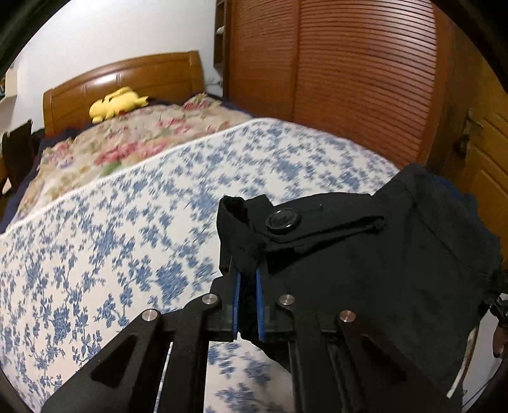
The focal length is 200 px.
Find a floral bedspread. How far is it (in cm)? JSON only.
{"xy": [129, 243], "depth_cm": 29.2}
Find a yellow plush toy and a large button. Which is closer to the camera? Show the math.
Yellow plush toy: pixel (122, 101), depth: about 96.4 cm
Large button: pixel (284, 220), depth: about 14.6 cm
Compare the depths: 14.6 < 96.4
Answer: large button
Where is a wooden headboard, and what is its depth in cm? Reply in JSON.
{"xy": [168, 76], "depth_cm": 116.8}
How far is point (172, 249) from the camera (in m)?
0.290
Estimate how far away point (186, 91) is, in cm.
130.8
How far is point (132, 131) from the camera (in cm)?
83.5
